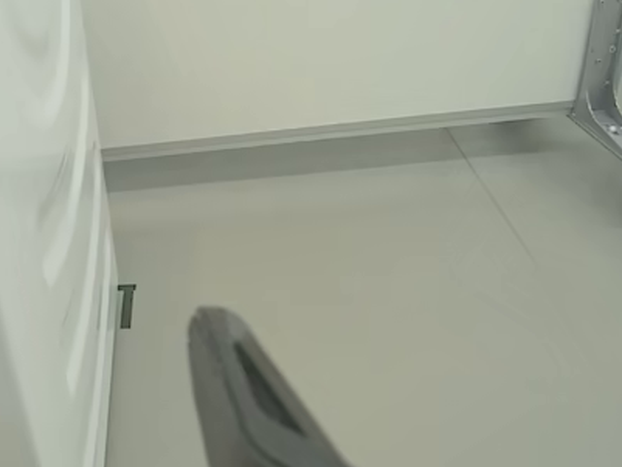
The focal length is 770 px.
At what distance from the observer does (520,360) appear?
80.5 centimetres

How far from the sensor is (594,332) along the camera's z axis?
2.758 ft

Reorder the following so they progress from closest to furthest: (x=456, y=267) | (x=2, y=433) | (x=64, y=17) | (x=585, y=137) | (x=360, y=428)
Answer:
(x=2, y=433)
(x=64, y=17)
(x=360, y=428)
(x=456, y=267)
(x=585, y=137)

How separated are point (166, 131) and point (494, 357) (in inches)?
18.24

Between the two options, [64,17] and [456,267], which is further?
[456,267]

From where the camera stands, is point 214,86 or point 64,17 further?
point 214,86

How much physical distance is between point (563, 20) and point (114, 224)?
58.0 cm

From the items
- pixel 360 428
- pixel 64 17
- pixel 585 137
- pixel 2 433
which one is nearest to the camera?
pixel 2 433

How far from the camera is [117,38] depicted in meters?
0.912

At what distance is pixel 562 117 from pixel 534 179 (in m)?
0.167

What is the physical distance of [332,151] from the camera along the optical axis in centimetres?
113.8

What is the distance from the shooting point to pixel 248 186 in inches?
41.61

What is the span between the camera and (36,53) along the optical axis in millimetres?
426

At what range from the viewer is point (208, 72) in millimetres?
967

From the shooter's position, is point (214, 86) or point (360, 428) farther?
point (214, 86)

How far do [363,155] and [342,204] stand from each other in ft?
0.401

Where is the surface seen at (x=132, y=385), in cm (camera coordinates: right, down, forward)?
(-16.8, 15.0, 73.7)

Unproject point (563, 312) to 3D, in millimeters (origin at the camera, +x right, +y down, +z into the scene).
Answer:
(232, 78, 866)

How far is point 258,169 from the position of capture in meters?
1.092

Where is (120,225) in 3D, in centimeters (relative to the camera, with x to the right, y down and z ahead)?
(-23.7, -1.0, 96.6)

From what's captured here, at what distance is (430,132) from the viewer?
116.8 centimetres

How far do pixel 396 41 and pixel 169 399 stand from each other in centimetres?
52.7
